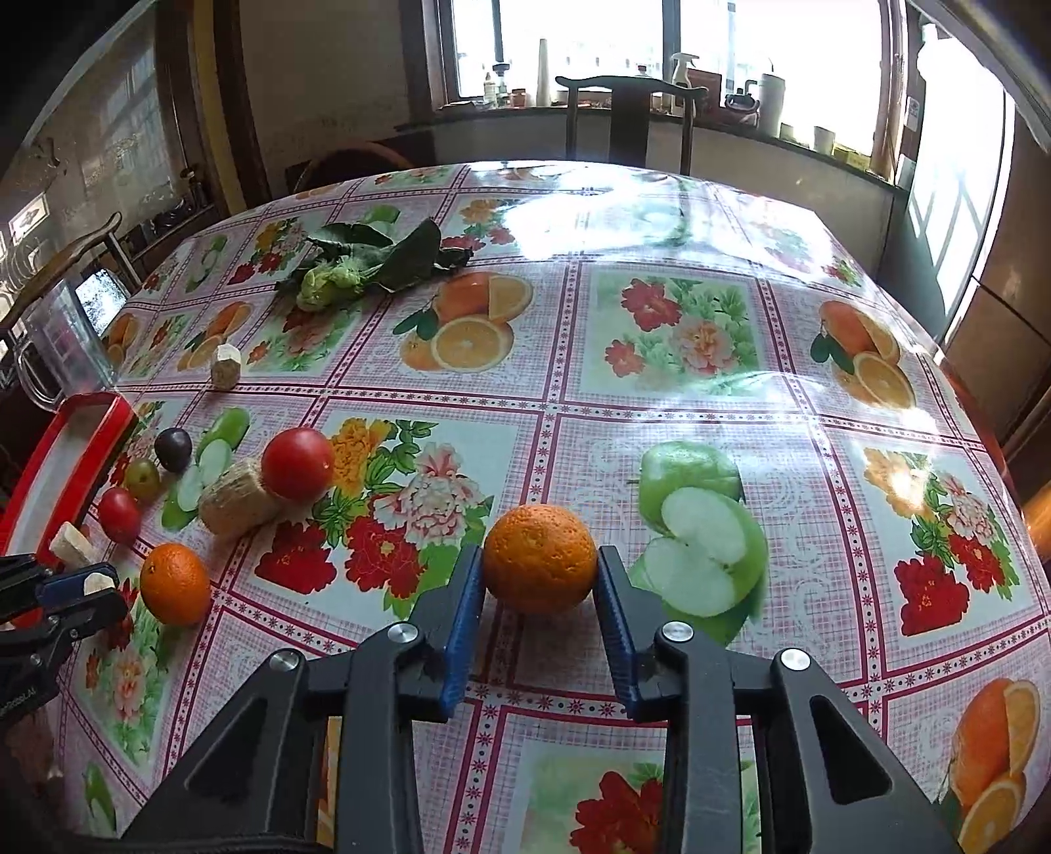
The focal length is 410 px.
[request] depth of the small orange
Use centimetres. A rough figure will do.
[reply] 10 centimetres
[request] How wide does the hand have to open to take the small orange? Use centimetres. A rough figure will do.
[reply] 3 centimetres
